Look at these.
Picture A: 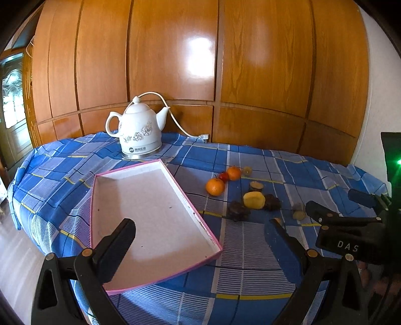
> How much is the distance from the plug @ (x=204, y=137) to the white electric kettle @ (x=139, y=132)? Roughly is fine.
26 centimetres
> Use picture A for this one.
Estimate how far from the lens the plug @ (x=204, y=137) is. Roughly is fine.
60 centimetres
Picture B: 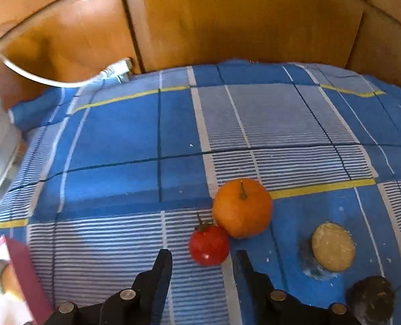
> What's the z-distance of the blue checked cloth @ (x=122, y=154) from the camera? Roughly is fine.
18 centimetres
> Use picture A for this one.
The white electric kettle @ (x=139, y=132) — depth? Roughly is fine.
43 centimetres
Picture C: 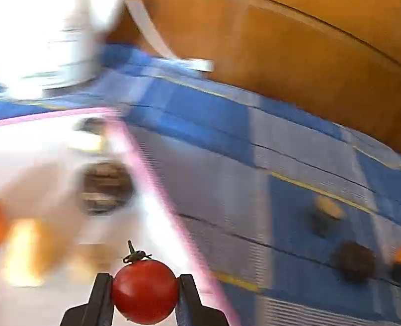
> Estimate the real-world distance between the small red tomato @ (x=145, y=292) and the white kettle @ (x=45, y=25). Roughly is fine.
33 centimetres
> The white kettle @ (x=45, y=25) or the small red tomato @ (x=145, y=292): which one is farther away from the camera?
the white kettle
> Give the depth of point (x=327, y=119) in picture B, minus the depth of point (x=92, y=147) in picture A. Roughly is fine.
-36 centimetres
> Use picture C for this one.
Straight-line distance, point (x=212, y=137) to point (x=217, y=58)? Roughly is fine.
22 centimetres
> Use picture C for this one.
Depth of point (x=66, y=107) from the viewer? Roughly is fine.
33 centimetres
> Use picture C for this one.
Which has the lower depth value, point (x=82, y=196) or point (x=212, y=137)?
point (x=82, y=196)
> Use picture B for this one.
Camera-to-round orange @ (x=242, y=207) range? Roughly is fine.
12 centimetres
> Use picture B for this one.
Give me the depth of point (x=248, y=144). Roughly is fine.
19 centimetres
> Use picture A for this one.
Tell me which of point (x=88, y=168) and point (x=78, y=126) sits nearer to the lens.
point (x=88, y=168)
